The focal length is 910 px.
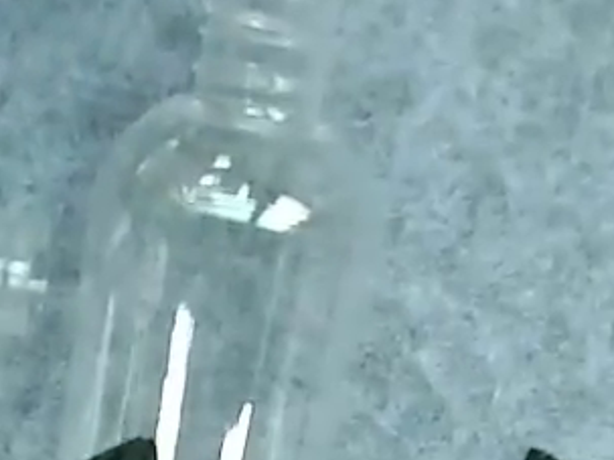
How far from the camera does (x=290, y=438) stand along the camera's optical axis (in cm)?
16.3

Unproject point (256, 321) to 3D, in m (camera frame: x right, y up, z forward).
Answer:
(-0.009, -0.016, 0.157)

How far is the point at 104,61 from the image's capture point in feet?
0.48

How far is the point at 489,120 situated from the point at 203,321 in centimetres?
5.8

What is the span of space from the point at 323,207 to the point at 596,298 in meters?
0.05

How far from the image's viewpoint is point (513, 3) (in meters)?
0.15

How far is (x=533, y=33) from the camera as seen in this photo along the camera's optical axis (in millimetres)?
151

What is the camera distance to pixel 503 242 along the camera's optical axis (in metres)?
0.16

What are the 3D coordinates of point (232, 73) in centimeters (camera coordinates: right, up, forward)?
(-1.2, 2.5, 14.8)

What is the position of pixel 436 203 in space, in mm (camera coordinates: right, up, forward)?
(22, 4, 156)

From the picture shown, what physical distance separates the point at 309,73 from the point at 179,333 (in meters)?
0.05

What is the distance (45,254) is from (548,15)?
9.0 cm

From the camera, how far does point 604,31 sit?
152mm

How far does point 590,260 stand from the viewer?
6.35 inches

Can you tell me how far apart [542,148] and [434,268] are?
0.03 meters

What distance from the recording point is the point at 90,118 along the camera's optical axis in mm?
147

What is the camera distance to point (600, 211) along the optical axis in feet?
0.52

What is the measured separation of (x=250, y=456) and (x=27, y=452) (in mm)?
40
